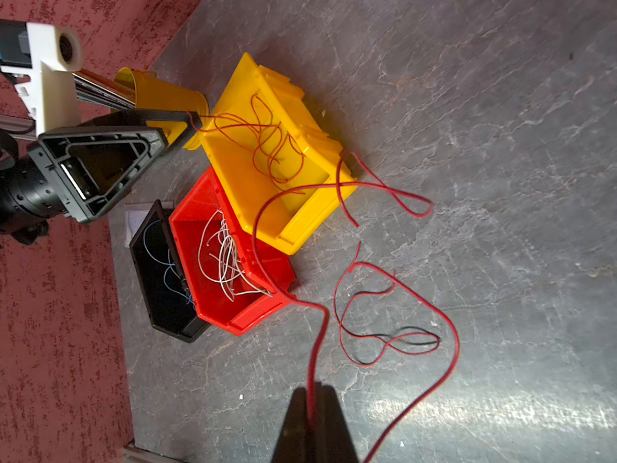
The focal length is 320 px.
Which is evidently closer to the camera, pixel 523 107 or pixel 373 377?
pixel 523 107

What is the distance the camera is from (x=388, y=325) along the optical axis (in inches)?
13.48

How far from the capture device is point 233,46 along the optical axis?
481 millimetres

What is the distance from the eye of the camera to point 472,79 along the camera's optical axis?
283mm

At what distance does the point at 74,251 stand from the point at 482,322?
88.5cm

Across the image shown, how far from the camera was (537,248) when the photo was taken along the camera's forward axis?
10.21 inches

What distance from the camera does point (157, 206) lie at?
479 millimetres

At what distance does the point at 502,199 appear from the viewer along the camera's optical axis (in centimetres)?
27.3

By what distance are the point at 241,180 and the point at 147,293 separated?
256 mm

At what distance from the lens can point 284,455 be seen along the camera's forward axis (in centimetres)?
7.0

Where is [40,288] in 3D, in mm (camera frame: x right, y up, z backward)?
(-598, -118, -725)

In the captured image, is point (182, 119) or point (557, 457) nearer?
point (557, 457)

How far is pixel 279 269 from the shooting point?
1.301 feet

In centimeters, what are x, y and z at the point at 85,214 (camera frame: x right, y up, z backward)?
(-17.1, 1.2, -24.7)

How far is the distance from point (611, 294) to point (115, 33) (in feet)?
2.54

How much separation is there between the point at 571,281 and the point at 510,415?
0.12 meters

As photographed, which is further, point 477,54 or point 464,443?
point 464,443
